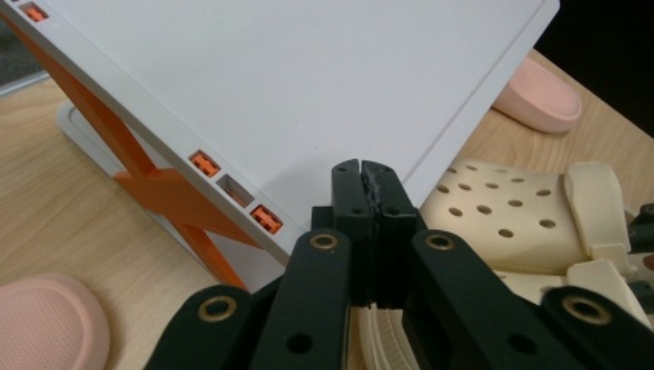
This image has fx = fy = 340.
Could you check which is nearer to the camera, the spot at (583, 63) or the box lid seen at (309, 85)?

box lid seen at (309, 85)

How far does the camera sit from the spot at (155, 276)? Answer in mm.

242

Which of these is closer to the viewer: the spot at (233, 45) or the spot at (594, 235)?

spot at (233, 45)

If you measured from the camera, would the spot at (579, 252) or the spot at (269, 77) be closer?

spot at (269, 77)

Where along the depth axis is the spot at (304, 190), counting from the camera? Answer in mm.

110

